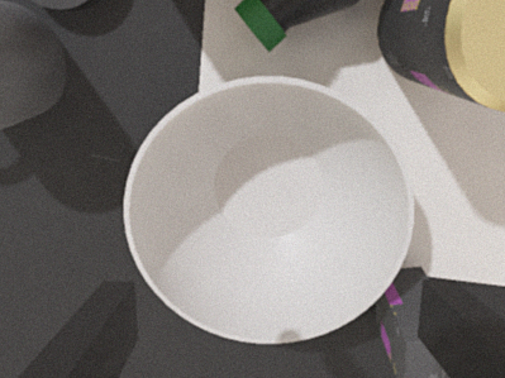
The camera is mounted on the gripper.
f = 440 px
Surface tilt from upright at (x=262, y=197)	90 deg
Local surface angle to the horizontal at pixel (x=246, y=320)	76 deg
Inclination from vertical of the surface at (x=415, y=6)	0 deg
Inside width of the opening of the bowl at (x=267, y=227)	15.6 centimetres
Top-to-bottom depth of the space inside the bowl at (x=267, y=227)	6.7 centimetres
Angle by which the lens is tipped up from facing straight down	19 deg
